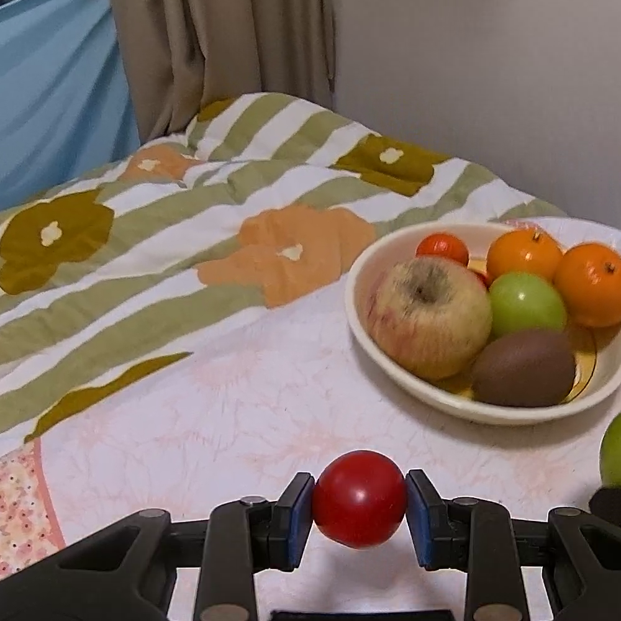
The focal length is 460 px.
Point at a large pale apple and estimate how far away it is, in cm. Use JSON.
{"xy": [432, 320], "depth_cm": 24.6}
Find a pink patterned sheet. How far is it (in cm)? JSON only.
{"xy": [246, 407], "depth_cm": 28.2}
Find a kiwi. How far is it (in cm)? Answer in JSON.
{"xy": [525, 368], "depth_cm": 24.4}
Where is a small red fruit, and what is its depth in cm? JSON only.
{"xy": [359, 498], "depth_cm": 14.0}
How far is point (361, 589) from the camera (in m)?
0.210
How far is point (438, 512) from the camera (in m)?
0.117
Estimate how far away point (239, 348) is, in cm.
31.9
